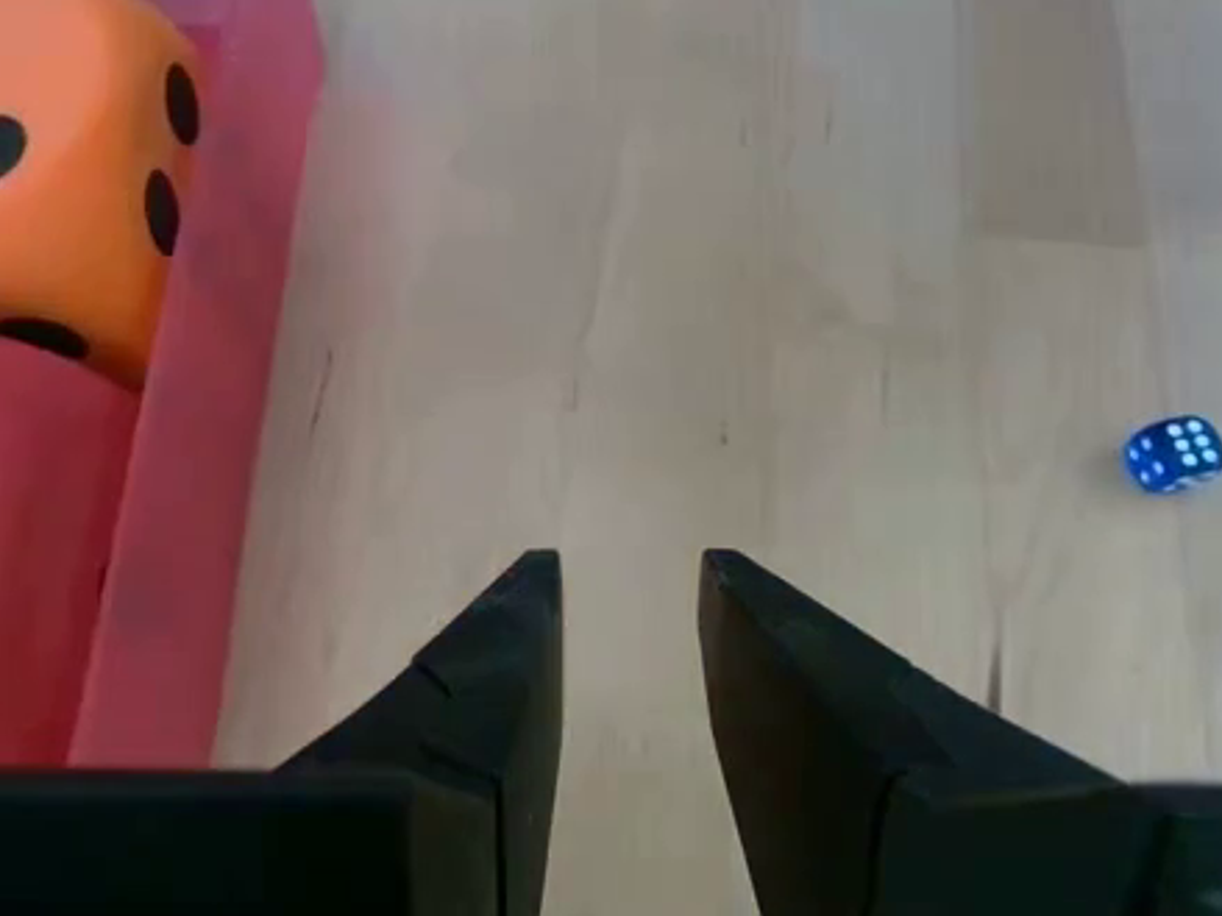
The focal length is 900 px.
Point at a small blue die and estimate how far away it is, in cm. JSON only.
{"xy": [1176, 452], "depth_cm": 22.4}
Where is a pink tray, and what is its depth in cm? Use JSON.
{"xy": [215, 366], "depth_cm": 20.2}
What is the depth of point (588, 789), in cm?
20.9
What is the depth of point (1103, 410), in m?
0.244
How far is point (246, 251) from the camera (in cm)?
21.9
